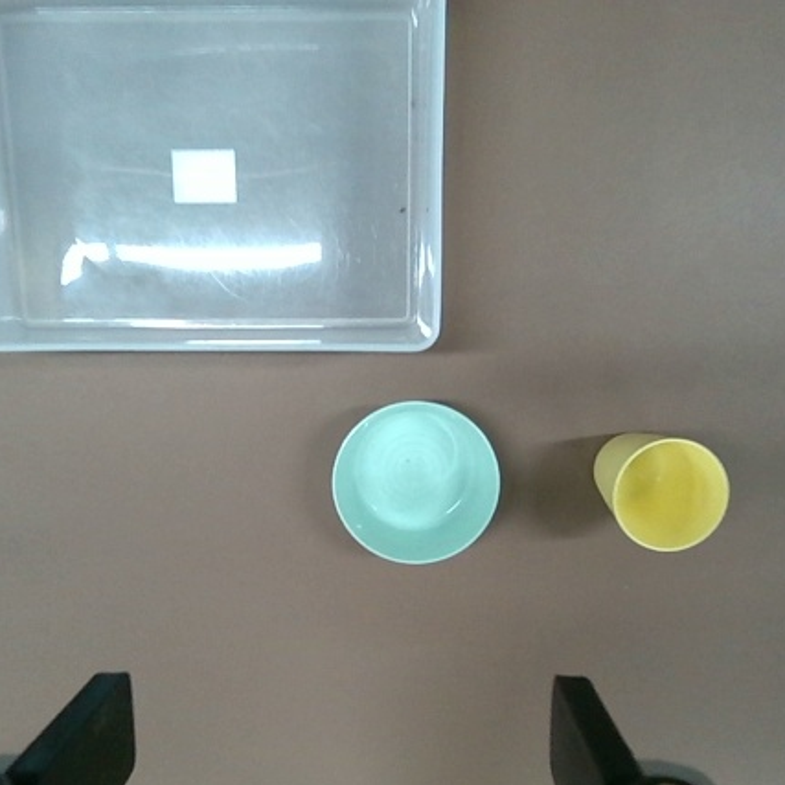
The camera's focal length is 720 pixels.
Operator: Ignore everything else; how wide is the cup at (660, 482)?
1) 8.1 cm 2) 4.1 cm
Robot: 1) 8.1 cm
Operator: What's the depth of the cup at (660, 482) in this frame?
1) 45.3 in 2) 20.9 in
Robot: 2) 20.9 in
